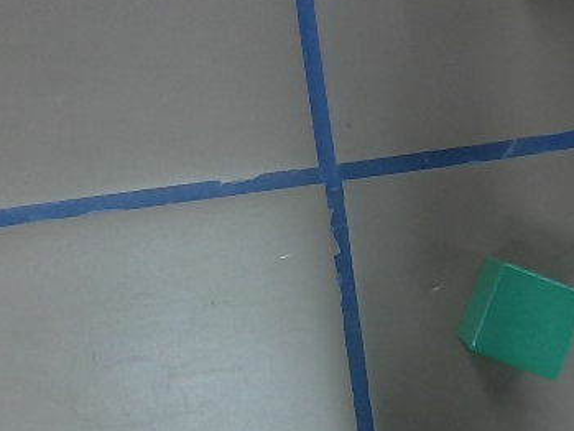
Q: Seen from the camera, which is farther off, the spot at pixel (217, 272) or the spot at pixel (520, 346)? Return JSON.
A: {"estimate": "spot at pixel (217, 272)"}
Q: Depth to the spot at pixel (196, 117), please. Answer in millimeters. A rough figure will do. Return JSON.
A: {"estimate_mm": 442}
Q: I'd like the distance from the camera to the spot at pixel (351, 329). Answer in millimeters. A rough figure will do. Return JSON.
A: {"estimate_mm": 439}
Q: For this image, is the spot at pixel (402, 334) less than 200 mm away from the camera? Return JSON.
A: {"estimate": false}
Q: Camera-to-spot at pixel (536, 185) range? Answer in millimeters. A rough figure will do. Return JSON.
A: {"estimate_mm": 429}
